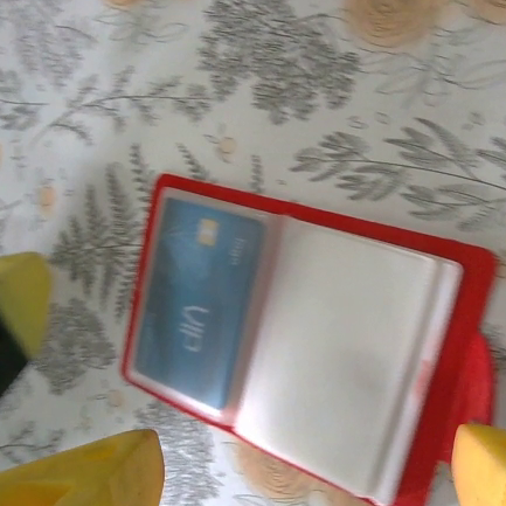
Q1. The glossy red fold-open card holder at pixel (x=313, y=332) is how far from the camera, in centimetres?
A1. 18.2 cm, roughly.

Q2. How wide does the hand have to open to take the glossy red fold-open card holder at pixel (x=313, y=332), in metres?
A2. Looks like 0.103 m.

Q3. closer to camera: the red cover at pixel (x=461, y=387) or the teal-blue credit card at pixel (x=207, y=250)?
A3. It's the red cover.

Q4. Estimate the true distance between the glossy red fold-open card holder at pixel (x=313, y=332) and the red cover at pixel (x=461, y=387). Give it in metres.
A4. About 0.058 m apart.

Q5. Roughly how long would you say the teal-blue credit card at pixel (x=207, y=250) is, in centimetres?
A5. 8.5 cm end to end.

